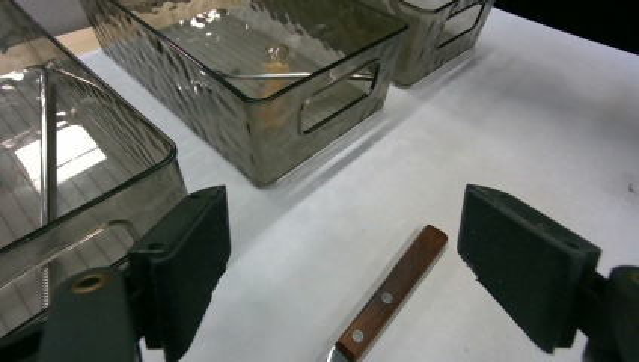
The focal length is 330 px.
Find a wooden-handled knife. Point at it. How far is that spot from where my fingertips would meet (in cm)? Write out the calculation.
Where the fingertips would meet: at (349, 200), depth ≈ 11.2 cm
Wooden-handled knife: at (392, 290), depth ≈ 18.1 cm
Forward = object depth - fingertip depth = 18.1 - 11.2 = 6.9 cm
Right of the fingertips ≈ 3.1 cm
Down from the fingertips ≈ 5.4 cm
Distance = √(forward² + right² + down²) = √(6.9² + 3.1² + 5.4²) = 9.3 cm
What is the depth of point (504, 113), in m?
0.31
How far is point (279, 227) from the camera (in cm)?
21.3
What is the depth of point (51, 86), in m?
0.28
